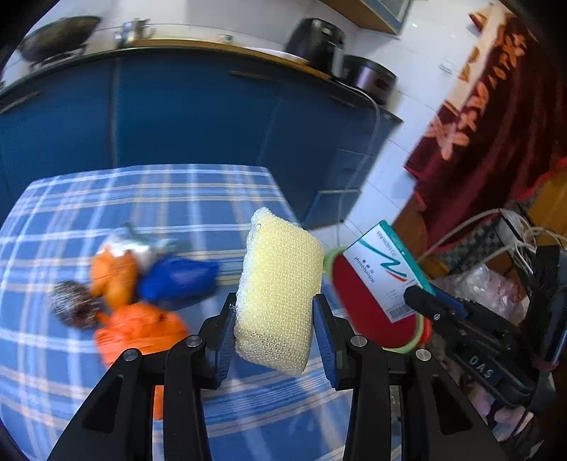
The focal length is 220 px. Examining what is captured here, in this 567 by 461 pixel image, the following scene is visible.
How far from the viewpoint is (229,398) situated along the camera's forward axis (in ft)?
0.49

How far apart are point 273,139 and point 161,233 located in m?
0.55

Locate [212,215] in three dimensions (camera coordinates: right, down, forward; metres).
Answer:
(-0.094, -0.038, 0.301)

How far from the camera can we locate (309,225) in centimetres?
120.9

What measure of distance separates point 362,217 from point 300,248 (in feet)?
4.29

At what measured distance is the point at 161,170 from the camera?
0.34 metres

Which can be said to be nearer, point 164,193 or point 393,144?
point 164,193

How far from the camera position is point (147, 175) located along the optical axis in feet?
1.06

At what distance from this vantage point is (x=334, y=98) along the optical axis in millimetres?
648

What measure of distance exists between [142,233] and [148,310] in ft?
0.42

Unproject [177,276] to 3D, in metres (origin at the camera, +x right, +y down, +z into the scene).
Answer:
(-0.090, 0.031, 0.179)

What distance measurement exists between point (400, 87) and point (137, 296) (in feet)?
4.54

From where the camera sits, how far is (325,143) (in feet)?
2.67

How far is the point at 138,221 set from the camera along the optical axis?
0.829 ft

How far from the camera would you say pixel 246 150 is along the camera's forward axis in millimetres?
654

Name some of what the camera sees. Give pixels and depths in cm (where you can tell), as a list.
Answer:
- steel scourer (71, 304)
- dark red curtain (489, 117)
- checked table (106, 199): 25.8 cm
- box (383, 269): 17.8 cm
- yellow mesh sponge (279, 287)
- basin (368, 319)

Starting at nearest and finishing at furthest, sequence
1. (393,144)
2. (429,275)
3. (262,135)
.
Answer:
(262,135)
(429,275)
(393,144)

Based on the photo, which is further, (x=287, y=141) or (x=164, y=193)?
(x=287, y=141)
